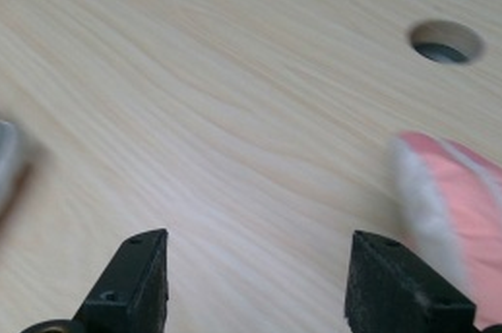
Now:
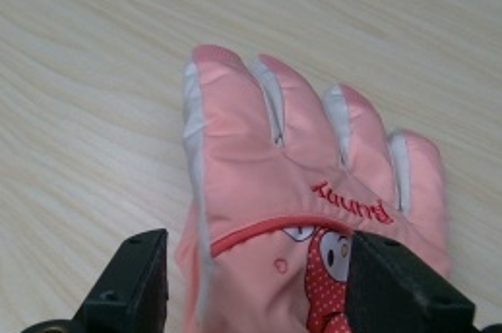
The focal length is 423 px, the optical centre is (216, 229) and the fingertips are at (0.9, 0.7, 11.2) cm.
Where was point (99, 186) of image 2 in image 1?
[281, 251]
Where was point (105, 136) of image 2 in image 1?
[280, 200]
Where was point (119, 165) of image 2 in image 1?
[297, 231]
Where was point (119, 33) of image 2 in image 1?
[279, 97]
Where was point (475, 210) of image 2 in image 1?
out of view
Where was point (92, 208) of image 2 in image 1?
[276, 272]
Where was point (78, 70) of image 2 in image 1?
[244, 130]
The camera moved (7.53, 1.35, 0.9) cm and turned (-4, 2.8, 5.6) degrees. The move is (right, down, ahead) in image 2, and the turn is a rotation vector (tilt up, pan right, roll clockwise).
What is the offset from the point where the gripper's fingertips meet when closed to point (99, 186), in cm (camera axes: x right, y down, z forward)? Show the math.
In image 1: (281, 251)
Lens distortion: small
With the camera's turn undone = (281, 251) rotated by (4, -2.8, -5.6) degrees = (260, 216)
Shift in x = 260 - 99 = 161 px
Pixels from centre = 260 - 216 = 44 px
Depth = (focal length × move right - pixels from centre × move ahead) / shift = (423 × 7.53 - 44 × 0.9) / 161 = (3185.19 - 39.6) / 161 = 3145.59 / 161 = 19.5 cm
Right of the camera = (x - centre x) × depth / focal length = (99 - 216) × 19.5 / 423 = -5.4 cm
Down from the camera = (y - centre y) × depth / focal length = (186 - 229) × 19.5 / 423 = -2.0 cm
From the fingertips = (right, down, depth) - fingertips = (-5.4, -2.0, 19.5) - (0.9, 0.7, 11.2) = (-6.3, -2.7, 8.3) cm
Would closing now pinch that exact spot? no
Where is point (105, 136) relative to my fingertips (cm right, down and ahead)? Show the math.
In image 1: (280, 200)
Lens distortion: small
With the camera's turn undone = (280, 200) rotated by (4, -2.8, -5.6) degrees = (255, 165)
Shift in x = 255 - 105 = 150 px
Pixels from centre = 255 - 216 = 39 px
Depth = (focal length × move right - pixels from centre × move ahead) / shift = (423 × 7.53 - 39 × 0.9) / 150 = (3185.19 - 35.1) / 150 = 3150.09 / 150 = 21.0 cm
Right of the camera = (x - centre x) × depth / focal length = (105 - 216) × 21.0 / 423 = -5.5 cm
Down from the camera = (y - centre y) × depth / focal length = (136 - 229) × 21.0 / 423 = -4.6 cm
From the fingertips = (right, down, depth) - fingertips = (-5.5, -4.6, 21.0) - (0.9, 0.7, 11.2) = (-6.4, -5.3, 9.8) cm
Would closing now pinch that exact spot? no
